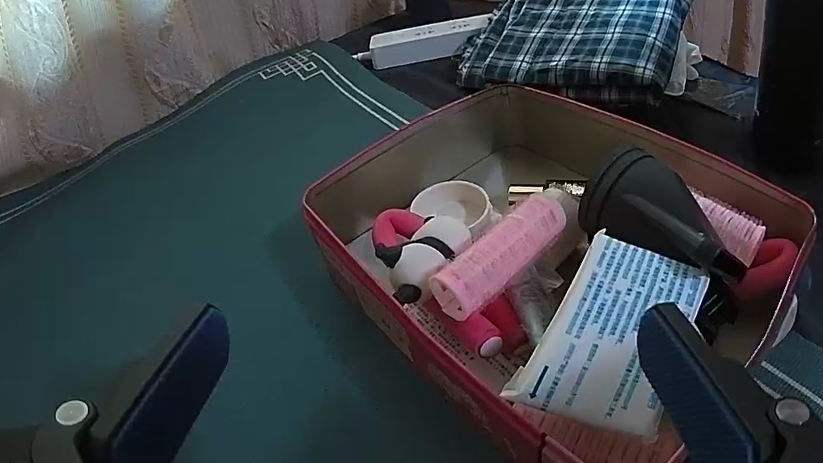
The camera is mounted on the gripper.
Scanning the photo from top to bottom, do you reach the pink hair roller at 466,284 before the white packet at 584,375? Answer: yes
Which edge of the photo, right or left, is the white packet at 584,375 nearer to? Answer: right
With y measured upward from the image's bottom edge, is the y of the pink hair roller less than the y of the white packet at 584,375? Answer: no
Counting pixel columns from the left edge, does the white packet at 584,375 come after the middle column? Answer: yes
